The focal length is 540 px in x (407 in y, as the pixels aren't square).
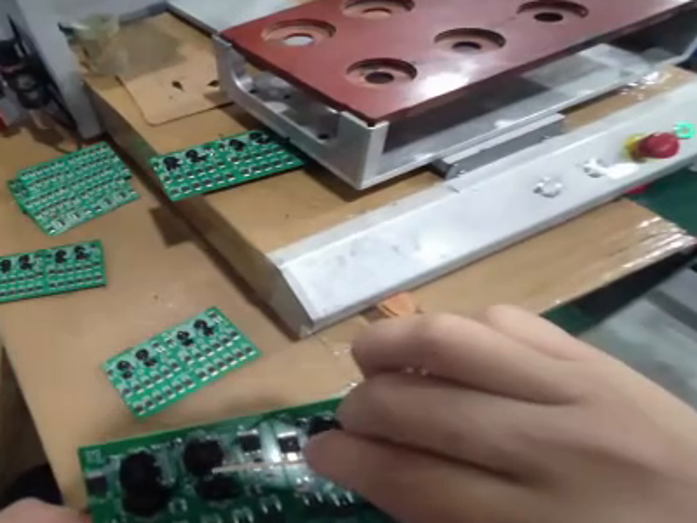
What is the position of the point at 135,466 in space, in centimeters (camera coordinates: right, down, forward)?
(-6.9, 8.8, 17.6)

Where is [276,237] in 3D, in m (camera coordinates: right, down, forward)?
(-0.058, -0.025, 0.438)

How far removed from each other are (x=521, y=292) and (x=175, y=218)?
0.36 meters

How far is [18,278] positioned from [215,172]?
0.906 feet

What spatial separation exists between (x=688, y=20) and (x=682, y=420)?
517 millimetres

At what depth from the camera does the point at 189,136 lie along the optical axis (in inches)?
19.35

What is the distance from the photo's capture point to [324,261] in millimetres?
430

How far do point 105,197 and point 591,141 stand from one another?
0.49m

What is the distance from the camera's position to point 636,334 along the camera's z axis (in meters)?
1.35

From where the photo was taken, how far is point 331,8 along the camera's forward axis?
1.550ft

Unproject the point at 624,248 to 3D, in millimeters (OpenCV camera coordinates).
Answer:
(253, -22, 644)

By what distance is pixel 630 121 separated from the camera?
558 millimetres

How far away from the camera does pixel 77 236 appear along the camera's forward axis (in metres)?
0.58

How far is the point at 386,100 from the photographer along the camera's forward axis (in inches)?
15.06

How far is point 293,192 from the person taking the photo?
0.46 metres

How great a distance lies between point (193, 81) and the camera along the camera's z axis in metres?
0.56
